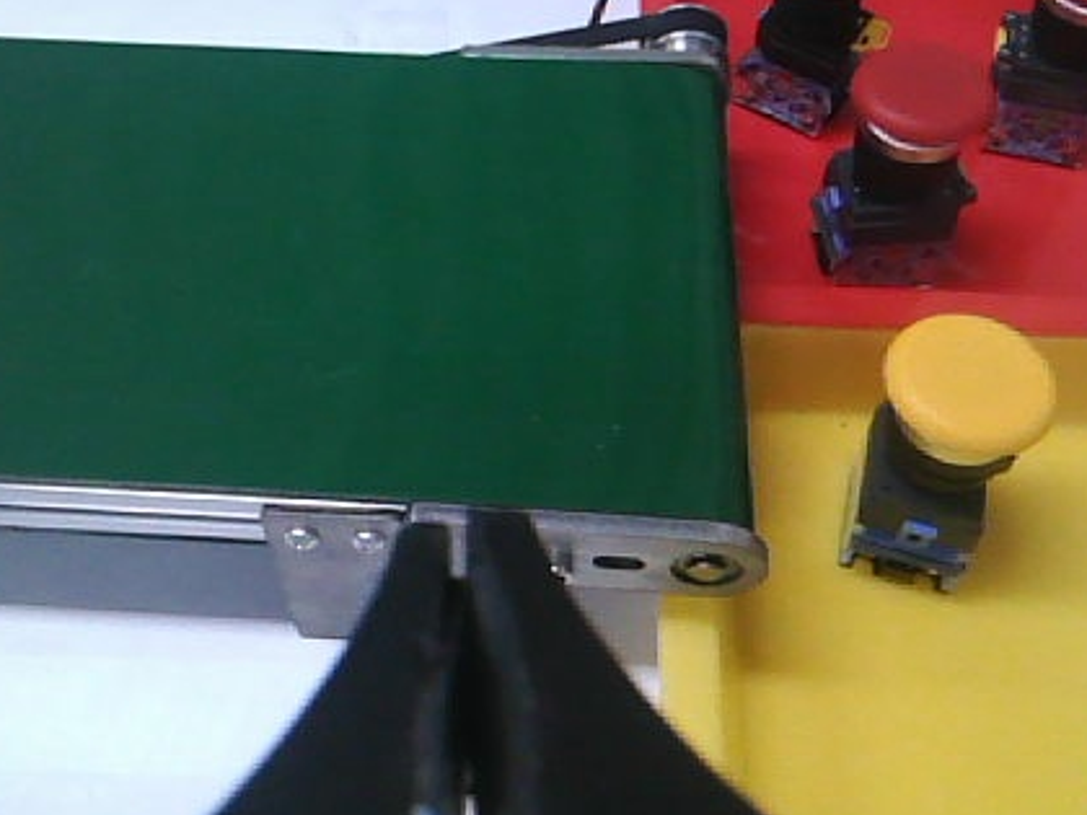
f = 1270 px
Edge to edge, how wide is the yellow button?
~1.4 inches
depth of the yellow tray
~12.4 inches
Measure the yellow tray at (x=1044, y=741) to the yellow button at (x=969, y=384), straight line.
~3.8 inches
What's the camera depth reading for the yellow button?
~11.5 inches
